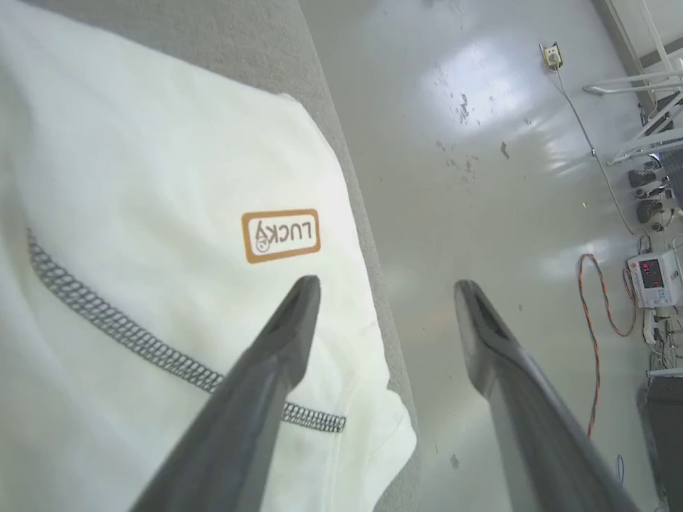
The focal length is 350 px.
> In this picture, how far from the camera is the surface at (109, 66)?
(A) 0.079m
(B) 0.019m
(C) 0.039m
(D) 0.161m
D
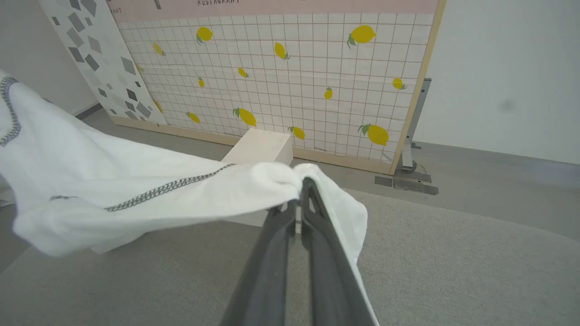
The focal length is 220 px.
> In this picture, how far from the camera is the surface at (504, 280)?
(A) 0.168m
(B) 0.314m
B
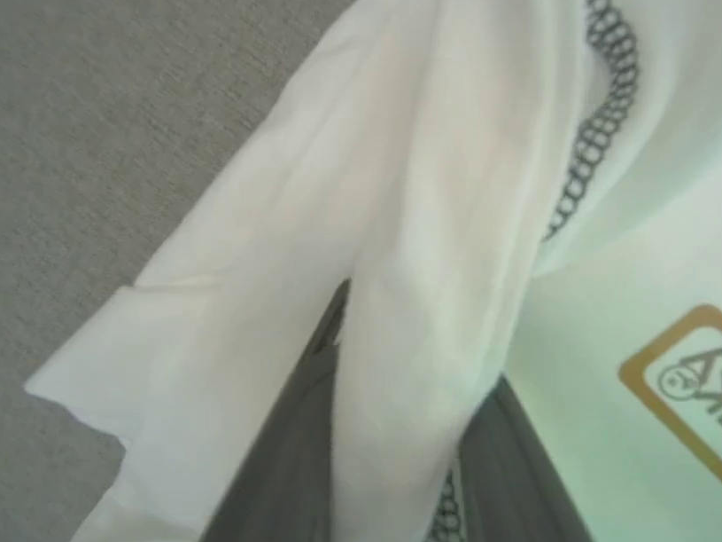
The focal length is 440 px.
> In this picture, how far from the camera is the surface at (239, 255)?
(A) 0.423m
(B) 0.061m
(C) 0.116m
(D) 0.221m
C
